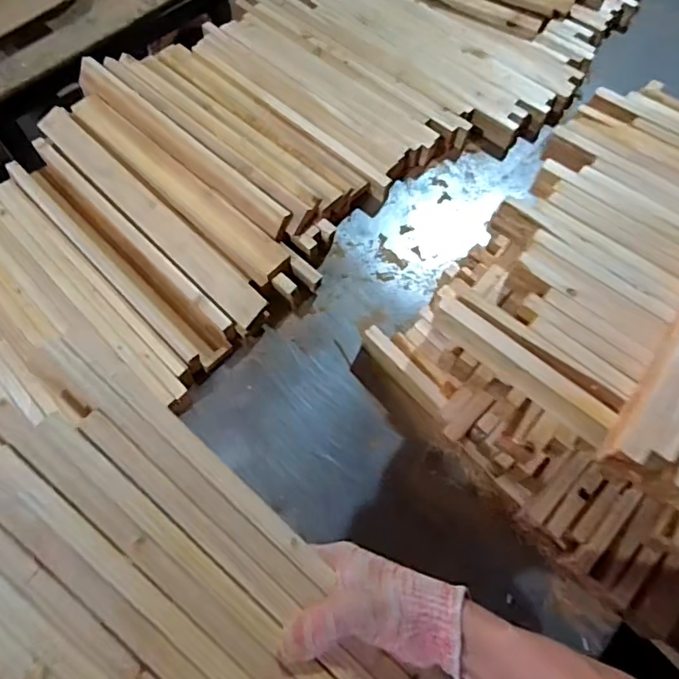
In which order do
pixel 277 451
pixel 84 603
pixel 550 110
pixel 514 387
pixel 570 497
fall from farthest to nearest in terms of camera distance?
pixel 550 110
pixel 277 451
pixel 570 497
pixel 514 387
pixel 84 603

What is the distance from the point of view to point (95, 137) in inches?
33.36

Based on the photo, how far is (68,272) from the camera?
0.780 meters

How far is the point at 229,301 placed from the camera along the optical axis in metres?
0.758

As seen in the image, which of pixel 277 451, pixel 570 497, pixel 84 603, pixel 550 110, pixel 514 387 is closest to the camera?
pixel 84 603

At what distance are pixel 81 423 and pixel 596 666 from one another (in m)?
0.405

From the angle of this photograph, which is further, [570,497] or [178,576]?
[570,497]

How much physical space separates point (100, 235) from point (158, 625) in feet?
1.895

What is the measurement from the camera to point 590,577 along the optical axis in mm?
627

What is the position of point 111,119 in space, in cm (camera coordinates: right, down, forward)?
(-39.2, -37.9, 85.1)

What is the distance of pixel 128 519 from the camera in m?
0.430

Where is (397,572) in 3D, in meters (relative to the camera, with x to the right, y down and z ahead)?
(0.044, 0.184, 0.499)

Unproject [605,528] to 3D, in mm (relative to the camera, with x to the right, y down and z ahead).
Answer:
(272, 185, 635)

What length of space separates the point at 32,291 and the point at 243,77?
52.0 centimetres

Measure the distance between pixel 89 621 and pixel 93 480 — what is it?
0.090 m

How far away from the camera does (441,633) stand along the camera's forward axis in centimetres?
47.1

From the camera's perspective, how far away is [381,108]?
905 mm

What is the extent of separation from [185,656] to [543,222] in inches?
20.40

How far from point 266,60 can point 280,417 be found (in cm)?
65.8

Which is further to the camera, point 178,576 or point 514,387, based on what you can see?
point 514,387

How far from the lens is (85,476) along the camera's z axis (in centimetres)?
42.6

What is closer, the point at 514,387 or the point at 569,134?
the point at 514,387

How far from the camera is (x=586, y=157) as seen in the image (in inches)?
25.31
